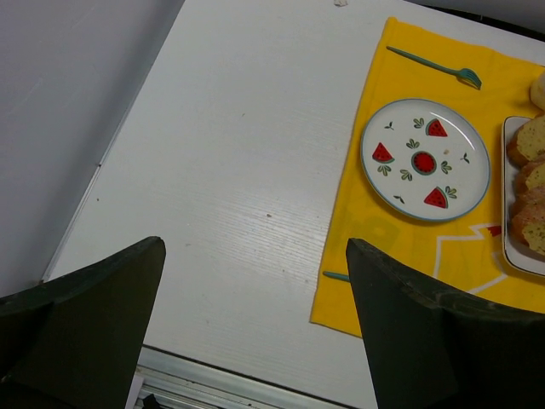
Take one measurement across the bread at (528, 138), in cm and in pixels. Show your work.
Real span ≈ 5.0 cm
Opposite edges: (521, 127), (539, 155)
Apparent span = √((539 − 521)² + (155 − 127)²) = 33 px
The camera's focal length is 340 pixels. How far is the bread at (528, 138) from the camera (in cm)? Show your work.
Depth = focal length × real span / apparent span = 340 × 5.0 / 33 = 51.5 cm
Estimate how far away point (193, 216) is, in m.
0.471
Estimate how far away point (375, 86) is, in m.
0.563
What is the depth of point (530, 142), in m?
0.504
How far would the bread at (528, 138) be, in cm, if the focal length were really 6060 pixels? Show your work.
Depth = focal length × real span / apparent span = 6060 × 5.0 / 33 = 918.2 cm
